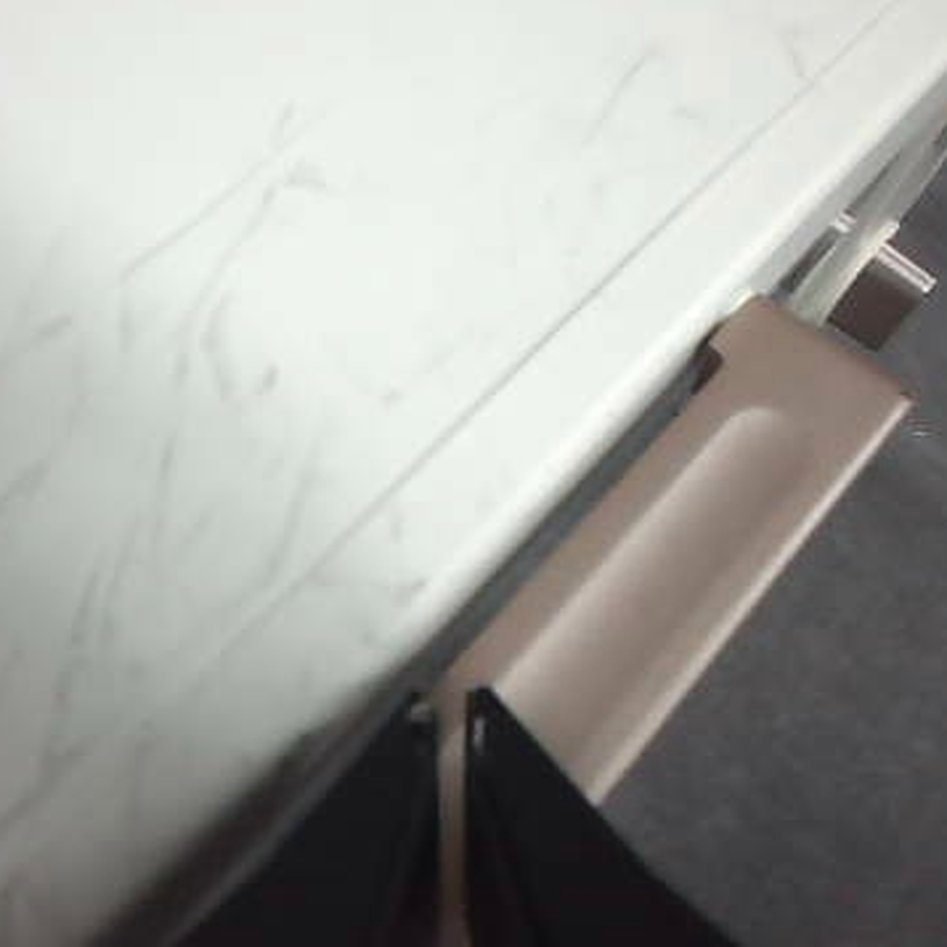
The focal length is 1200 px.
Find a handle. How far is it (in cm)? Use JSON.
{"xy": [728, 521], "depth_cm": 15.2}
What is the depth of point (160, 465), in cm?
13.3
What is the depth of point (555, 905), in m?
0.08
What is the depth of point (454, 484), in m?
0.14
